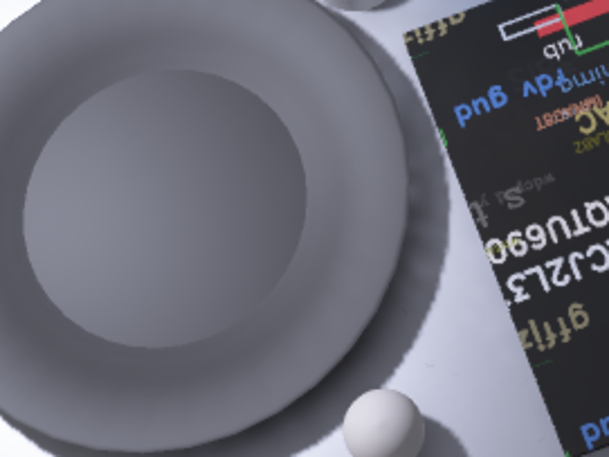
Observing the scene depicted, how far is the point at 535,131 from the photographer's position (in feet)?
2.52

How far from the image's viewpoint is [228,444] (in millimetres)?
761

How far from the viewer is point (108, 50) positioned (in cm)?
82.7

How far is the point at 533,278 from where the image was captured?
2.453 feet

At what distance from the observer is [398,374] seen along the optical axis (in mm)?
756

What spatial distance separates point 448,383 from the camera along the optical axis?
75.1 centimetres

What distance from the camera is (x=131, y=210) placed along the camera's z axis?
31.59 inches

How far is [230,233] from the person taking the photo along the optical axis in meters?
0.79
